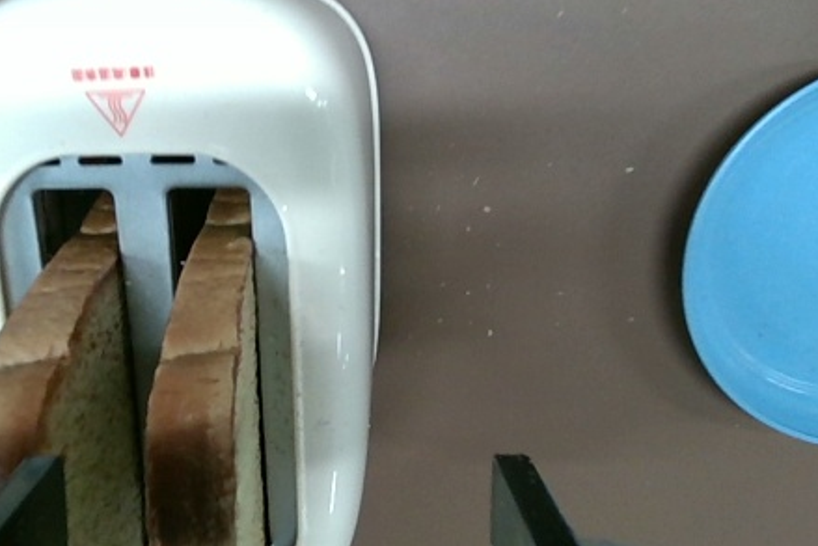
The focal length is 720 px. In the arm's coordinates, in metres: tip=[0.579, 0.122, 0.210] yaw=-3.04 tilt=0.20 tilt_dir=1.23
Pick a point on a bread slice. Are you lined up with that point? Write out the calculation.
Bread slice: pixel (205, 530)
Spot straight below the gripper: (308, 352)
Error right in the image ≈ -0.015 m
Error up in the image ≈ -0.005 m
Image right, in the arm's axes = (cos(yaw), sin(yaw)) = (cos(-3.04), sin(-3.04)) = (-0.995, -0.101)
Image up, in the arm's axes = (-sin(yaw), cos(yaw)) = (0.101, -0.995)
Move = error right × image right + error up × image up = -0.015 × (-0.995, -0.101) + (-0.005) × (0.101, -0.995) = (0.014, 0.006) m
New position = tip + move = (0.579, 0.122) + (0.014, 0.006) = (0.593, 0.128) m
Distance to move = √(0.014² + 0.006²) = 0.015 m
Lined up (within 0.02 m)? 0.015 < 0.02, so yes
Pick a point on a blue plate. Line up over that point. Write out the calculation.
Blue plate: pixel (802, 235)
Spot straight below the gripper: (308, 352)
Error right in the image ≈ 0.228 m
Error up in the image ≈ -0.013 m (measured in the arm's xy plane; from this camera angle, the point appears above the landing spot)
Image right, in the arm's axes = (cos(yaw), sin(yaw)) = (cos(-3.04), sin(-3.04)) = (-0.995, -0.101)
Image up, in the arm's axes = (-sin(yaw), cos(yaw)) = (0.101, -0.995)
Move = error right × image right + error up × image up = 0.228 × (-0.995, -0.101) + (-0.013) × (0.101, -0.995) = (-0.228, -0.010) m
New position = tip + move = (0.579, 0.122) + (-0.228, -0.010) = (0.351, 0.112) m
Distance to move = √((-0.228)² + (-0.010)²) = 0.228 m
Lined up already (within 0.02 m)? 0.228 ≥ 0.02, so no
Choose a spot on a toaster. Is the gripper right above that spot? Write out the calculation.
Toaster: pixel (157, 88)
Spot straight below the gripper: (308, 352)
Error right in the image ≈ -0.041 m
Error up in the image ≈ 0.081 m
Image right, in the arm's axes = (cos(yaw), sin(yaw)) = (cos(-3.04), sin(-3.04)) = (-0.995, -0.101)
Image up, in the arm's axes = (-sin(yaw), cos(yaw)) = (0.101, -0.995)
Move = error right × image right + error up × image up = -0.041 × (-0.995, -0.101) + 0.081 × (0.101, -0.995) = (0.049, -0.076) m
New position = tip + move = (0.579, 0.122) + (0.049, -0.076) = (0.628, 0.046) m
Distance to move = √(0.049² + (-0.076)²) = 0.090 m
Lined up (within 0.02 m)? 0.090 ≥ 0.02, so no
